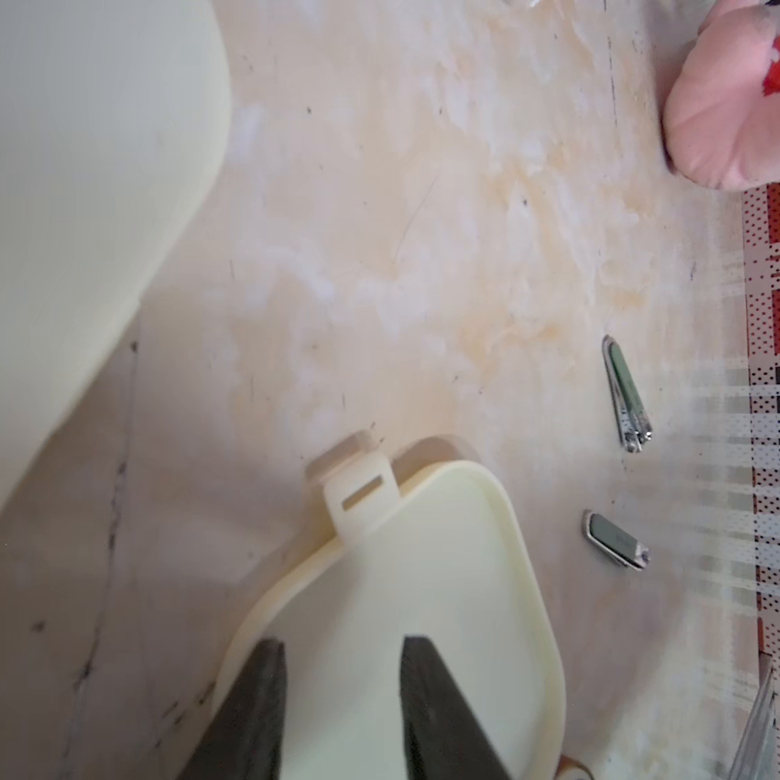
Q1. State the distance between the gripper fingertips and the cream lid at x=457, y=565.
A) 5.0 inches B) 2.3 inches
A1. B)

